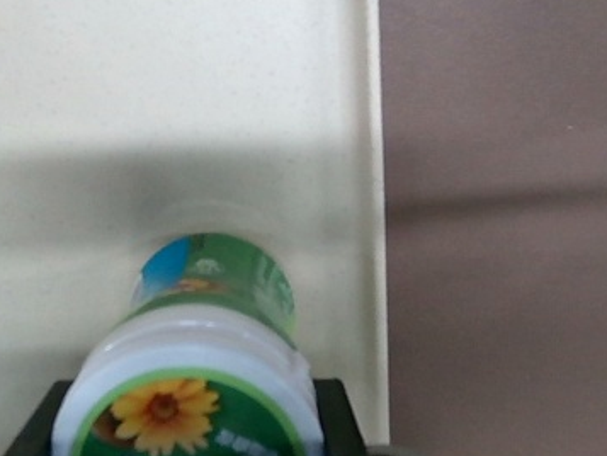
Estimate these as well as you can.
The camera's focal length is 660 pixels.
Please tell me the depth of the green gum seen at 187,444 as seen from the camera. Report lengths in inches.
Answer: 4.9 in
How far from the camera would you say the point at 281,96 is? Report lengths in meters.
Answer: 0.193 m
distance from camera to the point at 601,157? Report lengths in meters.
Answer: 0.206 m
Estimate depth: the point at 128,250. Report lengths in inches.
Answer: 7.9 in
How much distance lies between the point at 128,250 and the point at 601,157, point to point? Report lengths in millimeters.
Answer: 148 mm
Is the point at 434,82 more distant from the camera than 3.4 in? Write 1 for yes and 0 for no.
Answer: 1
